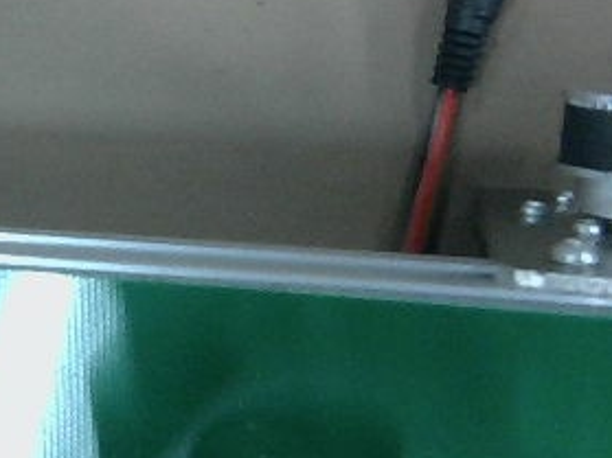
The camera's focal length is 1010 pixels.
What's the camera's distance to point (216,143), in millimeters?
222 mm.
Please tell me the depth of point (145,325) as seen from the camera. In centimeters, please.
16.4 cm.
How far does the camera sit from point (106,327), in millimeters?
165 mm.
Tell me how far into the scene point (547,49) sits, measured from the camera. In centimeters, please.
21.0 cm.
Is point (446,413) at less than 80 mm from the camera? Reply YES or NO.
NO.
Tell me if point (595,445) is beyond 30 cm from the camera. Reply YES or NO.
NO.
